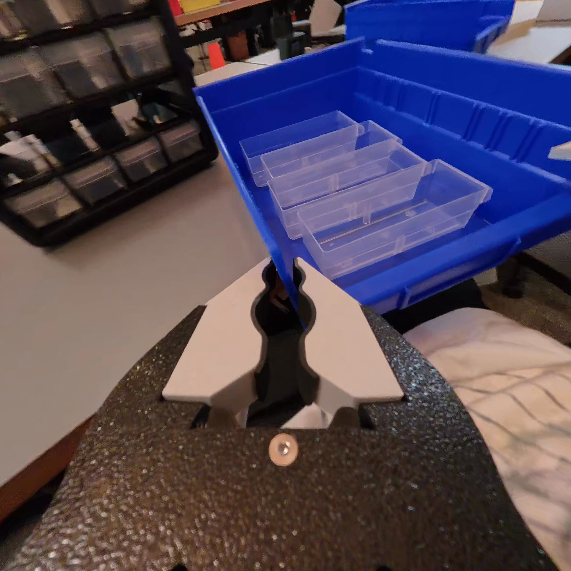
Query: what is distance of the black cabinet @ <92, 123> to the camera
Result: ~27.0 centimeters.
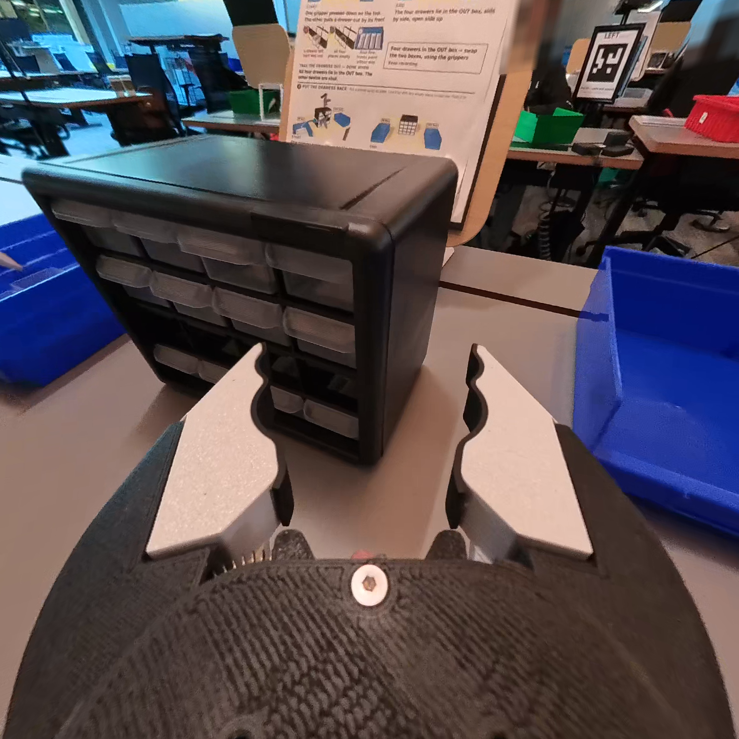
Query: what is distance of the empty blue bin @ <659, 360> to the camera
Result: ~38.7 centimeters.
